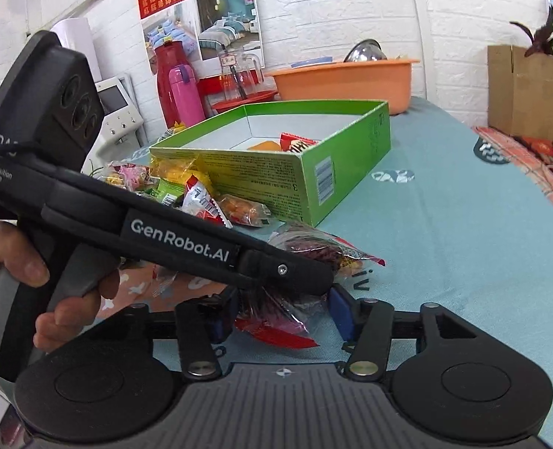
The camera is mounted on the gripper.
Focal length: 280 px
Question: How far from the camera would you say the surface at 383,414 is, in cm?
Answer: Close to 4.1 centimeters.

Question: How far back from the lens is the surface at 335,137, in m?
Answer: I'd estimate 0.227 meters.

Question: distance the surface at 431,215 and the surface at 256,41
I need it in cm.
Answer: Best guess: 68.2 centimeters.

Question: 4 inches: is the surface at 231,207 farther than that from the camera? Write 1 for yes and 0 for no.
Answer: 1

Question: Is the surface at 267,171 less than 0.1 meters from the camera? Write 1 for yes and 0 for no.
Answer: 0

